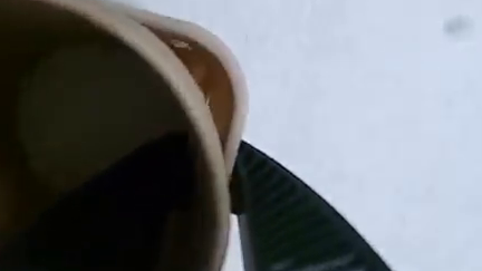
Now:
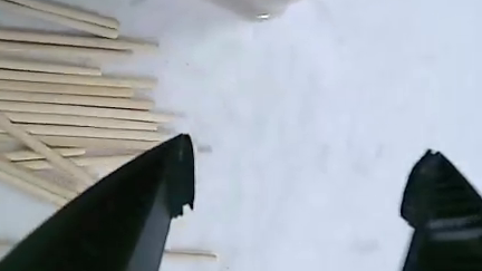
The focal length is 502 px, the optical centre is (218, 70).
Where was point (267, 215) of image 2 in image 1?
out of view
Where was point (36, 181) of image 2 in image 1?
out of view
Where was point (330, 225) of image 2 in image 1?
out of view
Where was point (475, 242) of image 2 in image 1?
on the gripper
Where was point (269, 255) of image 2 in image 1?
out of view
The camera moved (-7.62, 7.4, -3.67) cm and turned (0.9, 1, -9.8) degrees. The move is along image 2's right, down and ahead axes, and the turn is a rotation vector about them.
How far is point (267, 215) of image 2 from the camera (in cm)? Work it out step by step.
Same point in image 1: out of view, so can't triangulate
Estimated depth ~ 30.0 cm
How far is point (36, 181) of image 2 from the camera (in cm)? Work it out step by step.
Same point in image 1: out of view, so can't triangulate
Estimated depth ~ 27.7 cm
